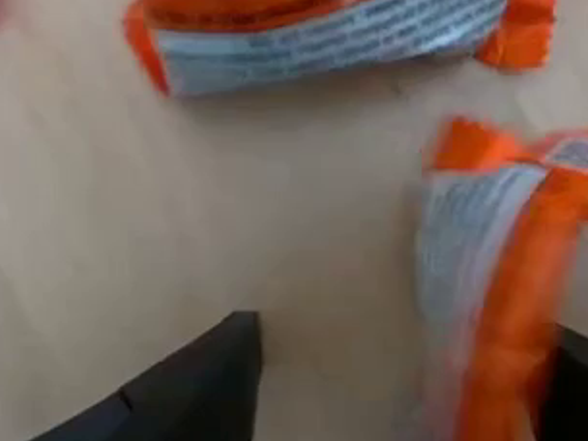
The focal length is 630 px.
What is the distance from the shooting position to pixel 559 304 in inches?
4.13

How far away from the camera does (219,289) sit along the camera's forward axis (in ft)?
0.354

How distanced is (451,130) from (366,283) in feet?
0.098

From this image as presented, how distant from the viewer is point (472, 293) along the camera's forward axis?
9.0 centimetres

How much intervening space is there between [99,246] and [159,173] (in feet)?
0.053

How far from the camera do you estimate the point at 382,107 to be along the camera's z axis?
0.349 ft

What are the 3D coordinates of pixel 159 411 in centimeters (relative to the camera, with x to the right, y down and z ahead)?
(-1.5, 2.1, 6.9)

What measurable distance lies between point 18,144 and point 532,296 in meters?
0.087

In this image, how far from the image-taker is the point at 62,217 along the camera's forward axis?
10.9cm

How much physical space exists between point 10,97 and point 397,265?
7.2 cm

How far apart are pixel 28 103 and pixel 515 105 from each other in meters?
0.083

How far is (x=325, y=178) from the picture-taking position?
0.351 ft

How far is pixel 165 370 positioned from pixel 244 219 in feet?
0.112

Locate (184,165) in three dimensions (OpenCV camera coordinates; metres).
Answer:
(-0.018, -0.009, 0.108)

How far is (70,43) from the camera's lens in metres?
0.109

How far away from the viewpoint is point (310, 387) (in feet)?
0.352

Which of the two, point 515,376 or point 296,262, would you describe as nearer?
point 515,376

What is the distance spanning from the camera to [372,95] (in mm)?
107

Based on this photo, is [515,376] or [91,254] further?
[91,254]

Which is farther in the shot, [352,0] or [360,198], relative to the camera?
[360,198]

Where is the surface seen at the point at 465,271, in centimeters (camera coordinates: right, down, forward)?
(2.5, 0.8, 9.1)
